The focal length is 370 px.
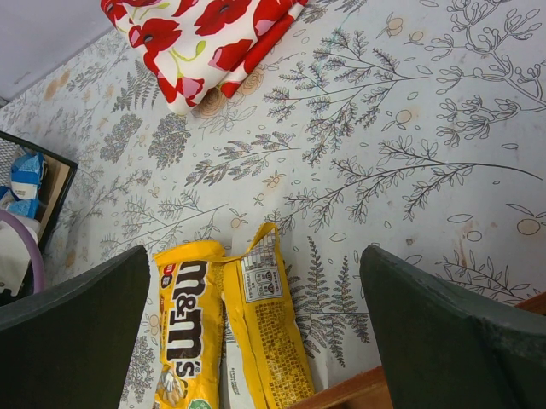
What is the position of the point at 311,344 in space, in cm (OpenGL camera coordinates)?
(2.3, -8.2, -21.6)

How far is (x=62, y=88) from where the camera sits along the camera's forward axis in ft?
1.78

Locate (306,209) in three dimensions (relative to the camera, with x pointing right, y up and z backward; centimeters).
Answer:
(2.2, -0.3, -24.3)

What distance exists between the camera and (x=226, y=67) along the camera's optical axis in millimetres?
296

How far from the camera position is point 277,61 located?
0.30 metres

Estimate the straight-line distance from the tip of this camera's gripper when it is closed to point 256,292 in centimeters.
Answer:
7.0

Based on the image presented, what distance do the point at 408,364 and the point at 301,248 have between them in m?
0.14

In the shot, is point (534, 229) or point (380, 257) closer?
point (380, 257)

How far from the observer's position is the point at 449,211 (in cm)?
19.5

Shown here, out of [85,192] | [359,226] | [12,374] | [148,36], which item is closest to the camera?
[12,374]

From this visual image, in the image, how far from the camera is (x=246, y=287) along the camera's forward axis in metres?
0.21

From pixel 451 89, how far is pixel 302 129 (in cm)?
9.6

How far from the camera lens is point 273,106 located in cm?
28.6

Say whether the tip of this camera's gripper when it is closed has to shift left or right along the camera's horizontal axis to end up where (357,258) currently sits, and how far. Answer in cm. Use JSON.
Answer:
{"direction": "right", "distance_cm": 5.7}

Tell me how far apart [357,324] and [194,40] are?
0.812 ft

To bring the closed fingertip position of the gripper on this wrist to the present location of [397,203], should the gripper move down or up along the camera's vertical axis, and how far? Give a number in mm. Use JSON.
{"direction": "up", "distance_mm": 21}

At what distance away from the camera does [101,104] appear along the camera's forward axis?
0.45 m

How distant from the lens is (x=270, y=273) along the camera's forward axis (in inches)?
8.53

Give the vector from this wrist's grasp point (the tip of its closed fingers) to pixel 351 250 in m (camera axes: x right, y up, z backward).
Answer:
(0.054, -0.007, -0.070)

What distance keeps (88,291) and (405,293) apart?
86 millimetres

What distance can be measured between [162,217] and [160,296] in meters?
0.08

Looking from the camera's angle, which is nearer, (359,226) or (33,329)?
(33,329)

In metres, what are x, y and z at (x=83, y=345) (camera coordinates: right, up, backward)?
(-0.048, -0.036, -0.090)

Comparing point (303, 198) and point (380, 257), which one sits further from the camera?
point (303, 198)

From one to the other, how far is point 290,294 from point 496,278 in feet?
0.36

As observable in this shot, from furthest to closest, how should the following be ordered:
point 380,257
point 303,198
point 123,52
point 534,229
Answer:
point 123,52, point 303,198, point 534,229, point 380,257

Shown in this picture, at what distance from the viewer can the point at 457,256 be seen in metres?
0.19
